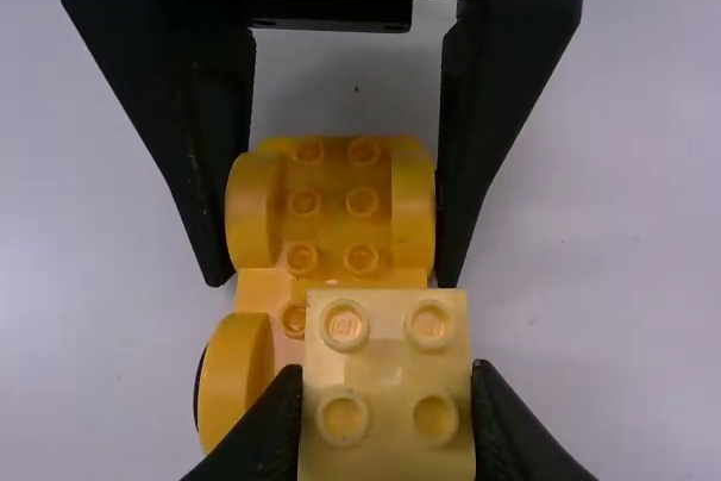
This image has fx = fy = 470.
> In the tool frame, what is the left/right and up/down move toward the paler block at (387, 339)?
right by 0.000 m and up by 0.012 m
